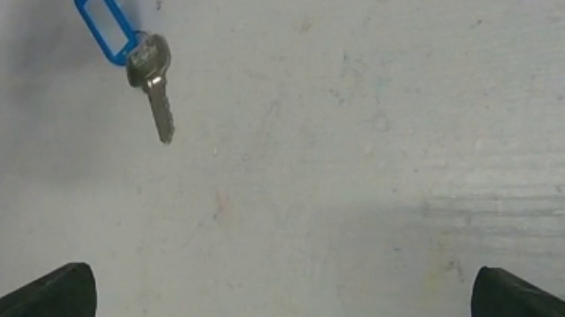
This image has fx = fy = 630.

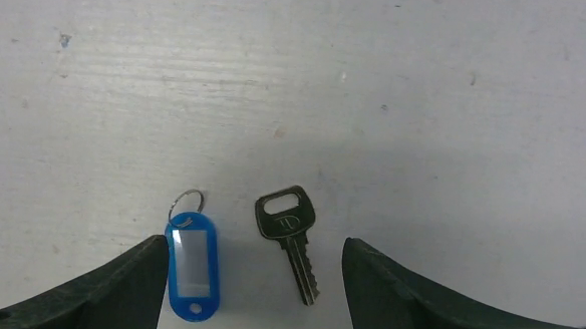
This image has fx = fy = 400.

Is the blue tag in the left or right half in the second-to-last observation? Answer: left
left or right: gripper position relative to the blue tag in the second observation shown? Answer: right
